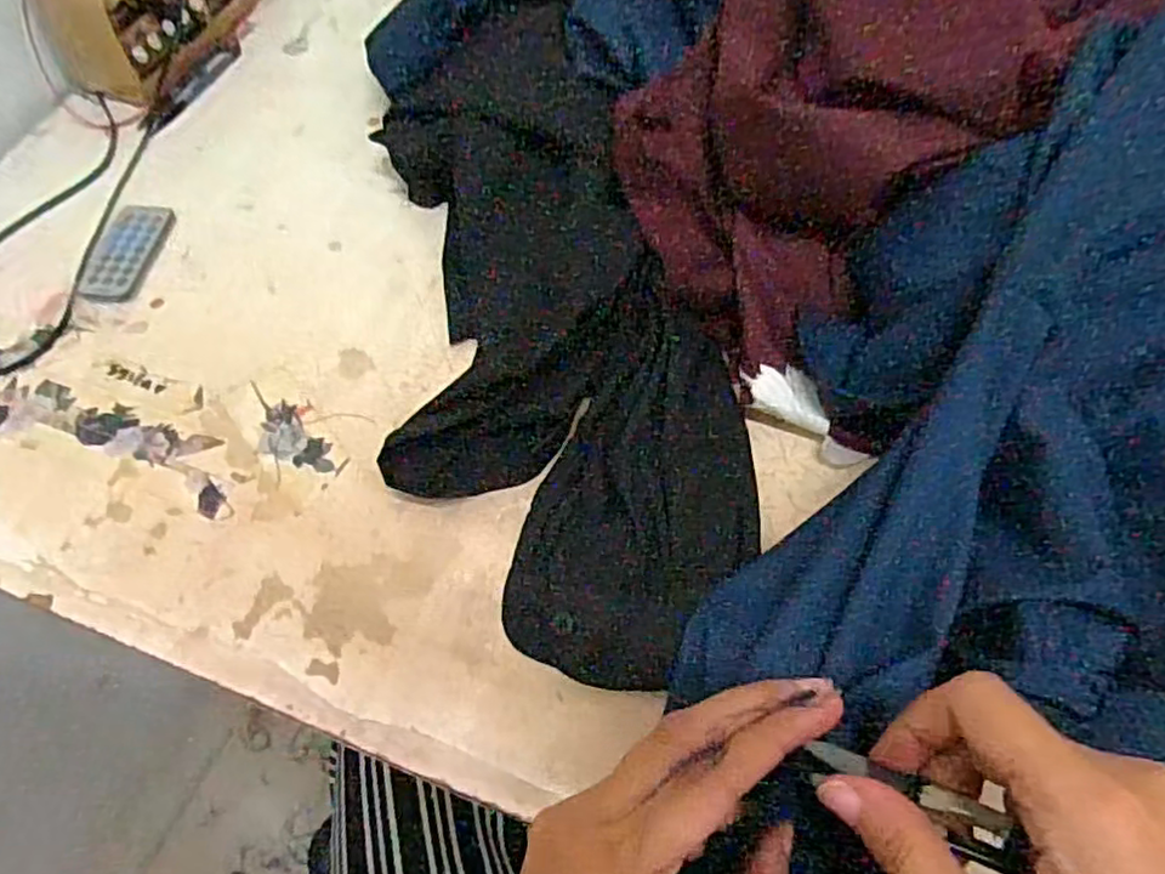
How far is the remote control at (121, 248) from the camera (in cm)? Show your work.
Edges: (152, 206), (98, 303)
True span parallel to the image plane ≈ 7.7 cm
Apparent span = √((152 - 98)² + (303 - 206)²) = 111 px
Focal length ≈ 770 px
Distance from the camera = focal length × true span / apparent span = 770 × 7.7 / 111 = 53.4 cm
